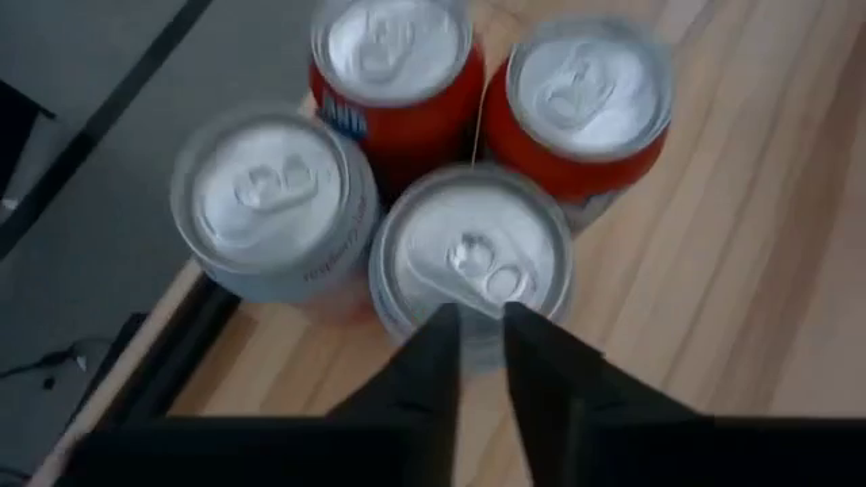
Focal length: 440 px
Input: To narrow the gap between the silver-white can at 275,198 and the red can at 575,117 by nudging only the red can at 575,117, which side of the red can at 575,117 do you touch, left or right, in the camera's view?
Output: Right.
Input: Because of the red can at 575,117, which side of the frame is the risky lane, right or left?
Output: Right.
